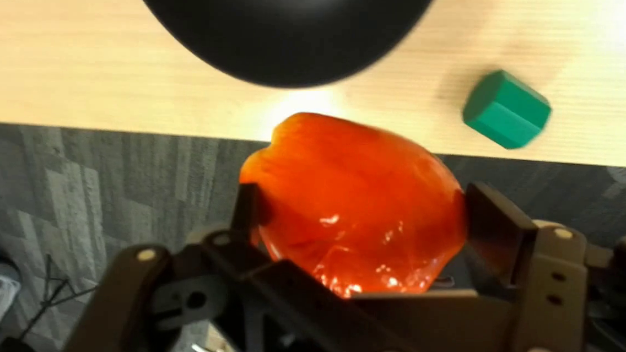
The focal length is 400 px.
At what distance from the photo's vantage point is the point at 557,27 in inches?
10.31

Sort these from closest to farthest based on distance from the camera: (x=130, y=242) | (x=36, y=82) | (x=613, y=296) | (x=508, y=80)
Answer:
1. (x=613, y=296)
2. (x=508, y=80)
3. (x=36, y=82)
4. (x=130, y=242)

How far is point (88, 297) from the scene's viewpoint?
206.1 cm

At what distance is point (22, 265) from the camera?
209.0cm

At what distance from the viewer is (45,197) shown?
1.713 metres

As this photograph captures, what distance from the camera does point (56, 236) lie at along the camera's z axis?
186.1cm

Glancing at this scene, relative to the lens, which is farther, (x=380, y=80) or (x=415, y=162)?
(x=380, y=80)

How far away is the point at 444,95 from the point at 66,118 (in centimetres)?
35.0

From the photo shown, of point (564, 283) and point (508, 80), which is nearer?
point (564, 283)

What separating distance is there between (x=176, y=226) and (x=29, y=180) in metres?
0.667

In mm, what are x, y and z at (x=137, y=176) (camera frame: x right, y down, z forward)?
(-669, 0, 1519)

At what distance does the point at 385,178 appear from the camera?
0.465 ft

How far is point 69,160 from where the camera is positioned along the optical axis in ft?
5.093

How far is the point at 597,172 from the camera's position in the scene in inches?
42.77

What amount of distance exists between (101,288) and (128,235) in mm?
1826

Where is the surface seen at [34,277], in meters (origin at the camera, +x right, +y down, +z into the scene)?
(-1.515, 0.555, 2.137)

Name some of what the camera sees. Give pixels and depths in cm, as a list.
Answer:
- green cube [508,111]: 26.2 cm
- apple [352,200]: 13.6 cm

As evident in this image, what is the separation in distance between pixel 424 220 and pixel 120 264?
9.6 cm
